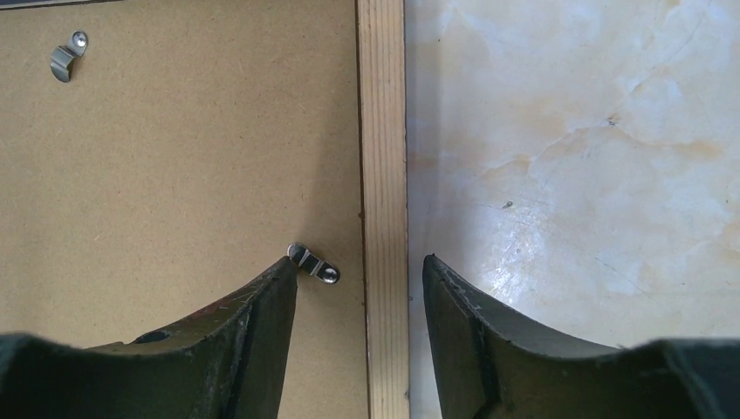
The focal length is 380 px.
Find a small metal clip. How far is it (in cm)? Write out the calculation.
Pixel: (311, 265)
Edges: (288, 247), (337, 281)
Size in pixels = √((337 − 288)² + (281 − 247)²) = 60 px
True size ≈ 2.4 cm
Distance = focal length × true size ÷ size in pixels = 380 × 2.4 ÷ 60 = 15.2 cm
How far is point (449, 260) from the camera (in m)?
0.15
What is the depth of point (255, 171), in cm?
15.3
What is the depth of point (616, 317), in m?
0.15
